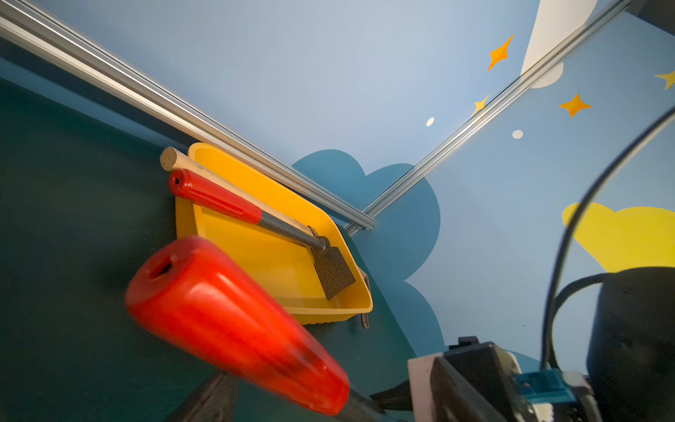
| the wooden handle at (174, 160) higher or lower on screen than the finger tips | higher |
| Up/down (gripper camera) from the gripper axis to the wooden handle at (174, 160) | up |
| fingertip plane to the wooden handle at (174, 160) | 16.7 centimeters |
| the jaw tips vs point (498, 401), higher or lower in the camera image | higher |
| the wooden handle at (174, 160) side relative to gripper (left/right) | left |
